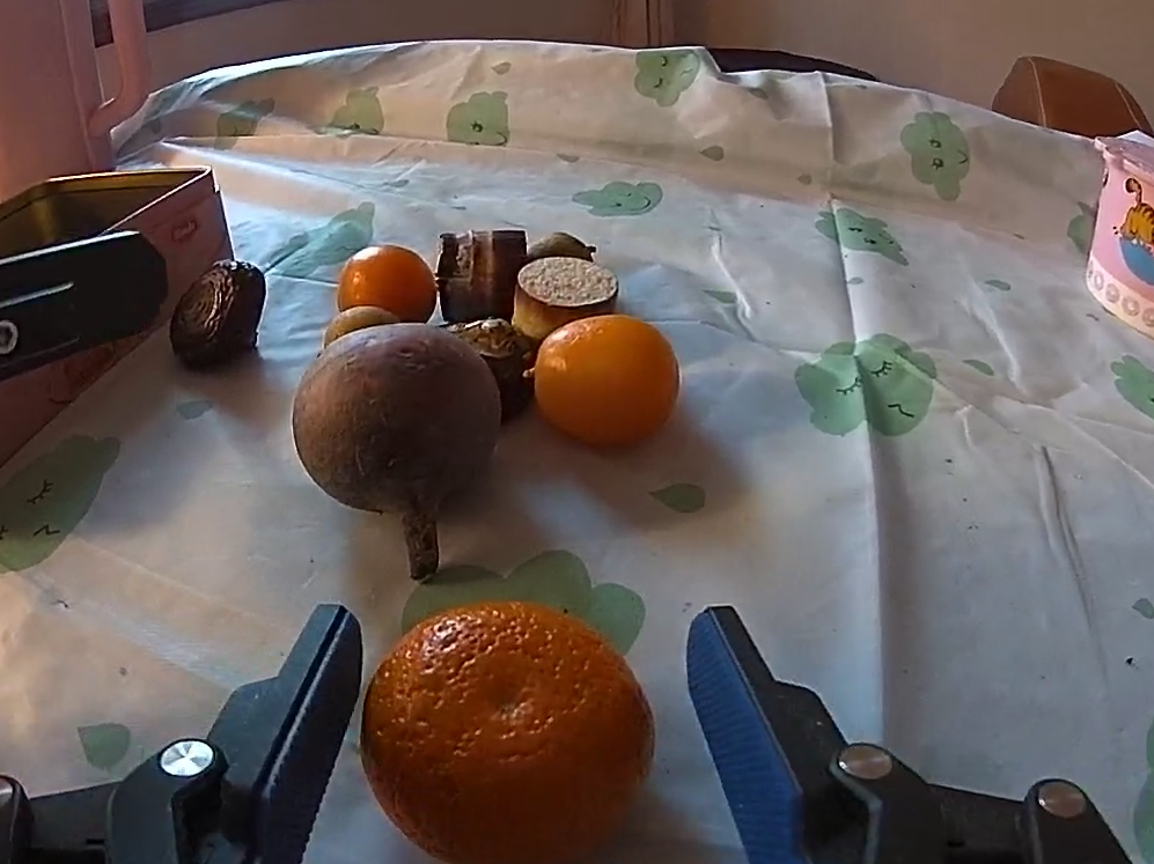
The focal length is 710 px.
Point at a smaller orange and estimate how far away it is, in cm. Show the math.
Position in the image: (604, 376)
Opposite edges: (534, 381), (678, 381)
Apparent size = 678 − 534 = 144 px
Actual size ≈ 3.8 cm
Depth = focal length × actual size ÷ apparent size = 710 × 3.8 ÷ 144 = 18.7 cm
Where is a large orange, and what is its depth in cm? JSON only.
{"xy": [508, 731], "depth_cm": 9.4}
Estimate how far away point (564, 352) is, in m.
0.187
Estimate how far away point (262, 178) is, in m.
0.387
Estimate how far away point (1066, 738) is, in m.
0.110
